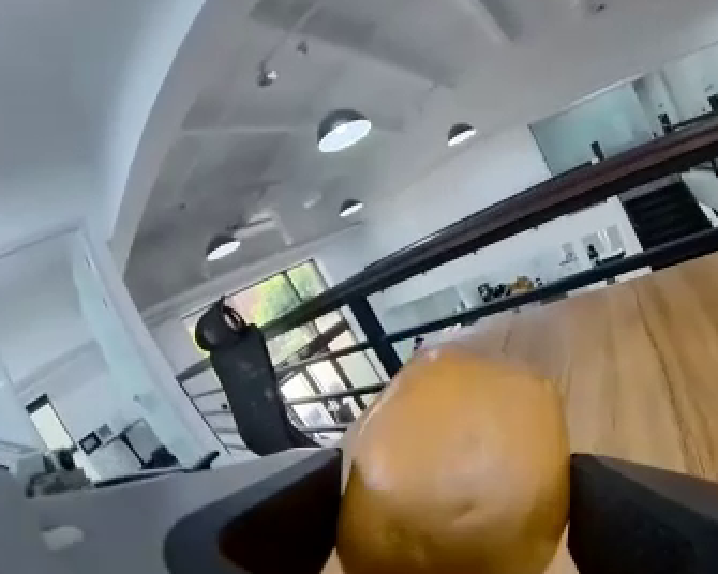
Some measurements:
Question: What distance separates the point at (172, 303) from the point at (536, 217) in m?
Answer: About 6.11 m

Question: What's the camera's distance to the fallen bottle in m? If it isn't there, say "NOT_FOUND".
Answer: NOT_FOUND

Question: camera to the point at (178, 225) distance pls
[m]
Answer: About 5.53 m

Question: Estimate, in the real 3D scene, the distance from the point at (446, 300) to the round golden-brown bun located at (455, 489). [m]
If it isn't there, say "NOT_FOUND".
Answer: About 6.65 m

